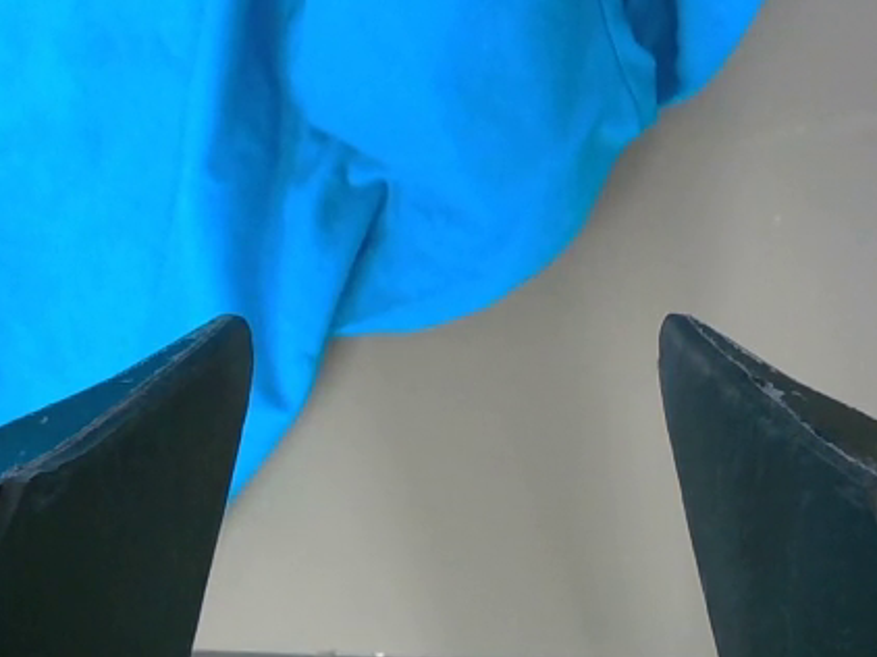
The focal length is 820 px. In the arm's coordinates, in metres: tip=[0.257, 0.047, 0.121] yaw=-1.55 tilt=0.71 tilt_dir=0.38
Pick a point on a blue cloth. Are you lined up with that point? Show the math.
Blue cloth: at (281, 19)
Spot straight below the gripper: (553, 221)
Error right in the picture ≈ -0.085 m
Error up in the picture ≈ 0.057 m
Picture right, in the arm's axes = (cos(yaw), sin(yaw)) = (cos(-1.55), sin(-1.55)) = (0.021, -1.000)
Picture up, in the arm's axes = (-sin(yaw), cos(yaw)) = (1.000, 0.021)
Move = error right × picture right + error up × picture up = -0.085 × (0.021, -1.000) + 0.057 × (1.000, 0.021) = (0.055, 0.086) m
New position = tip + move = (0.257, 0.047) + (0.055, 0.086) = (0.312, 0.133) m
Length of the move = √(0.055² + 0.086²) = 0.102 m
Lined up (within 0.02 m)? 0.102 ≥ 0.02, so no
